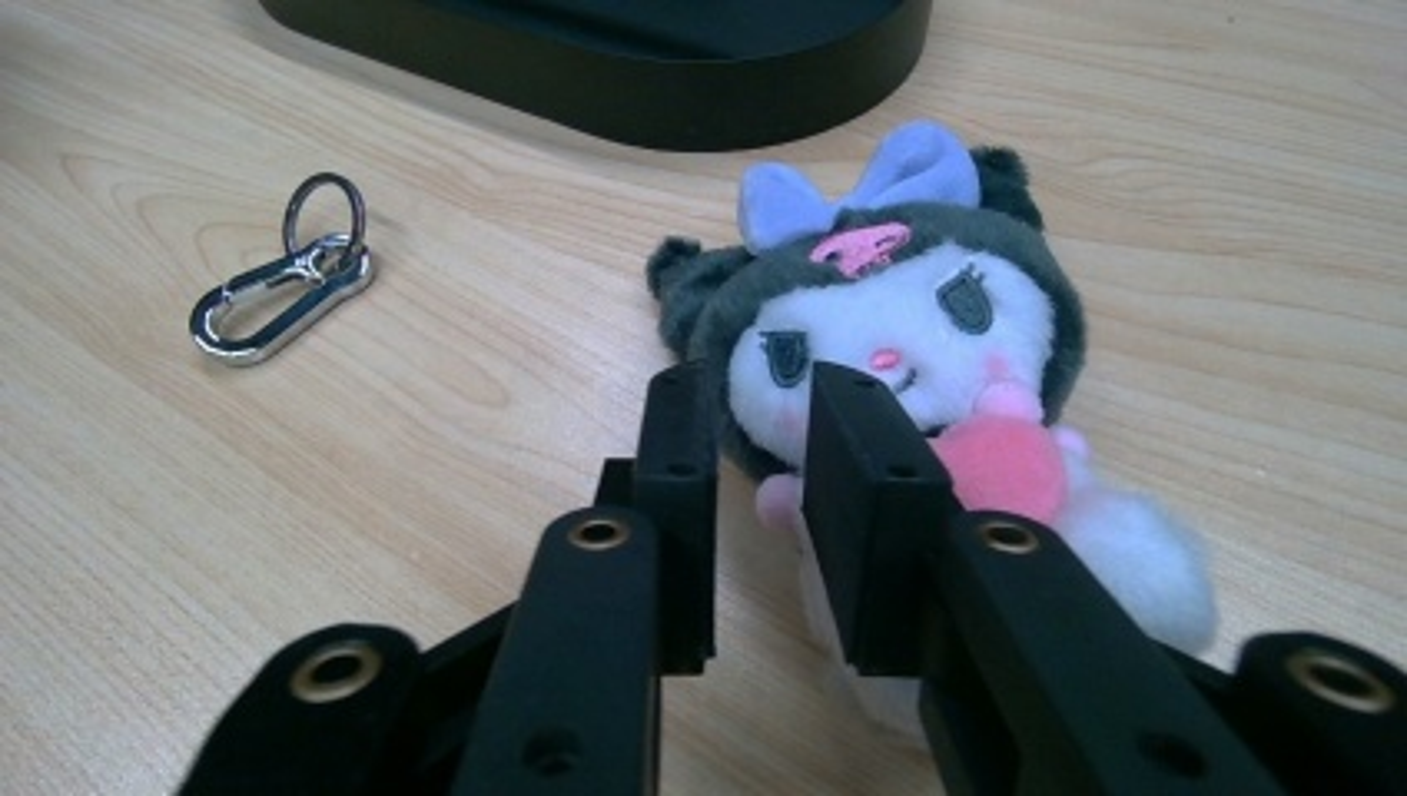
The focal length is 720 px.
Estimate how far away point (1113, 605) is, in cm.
6.1
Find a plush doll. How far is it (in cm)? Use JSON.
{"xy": [897, 280], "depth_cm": 12.4}
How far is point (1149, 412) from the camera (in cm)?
16.2
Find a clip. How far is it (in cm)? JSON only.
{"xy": [330, 263], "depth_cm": 20.0}
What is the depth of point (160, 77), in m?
0.268
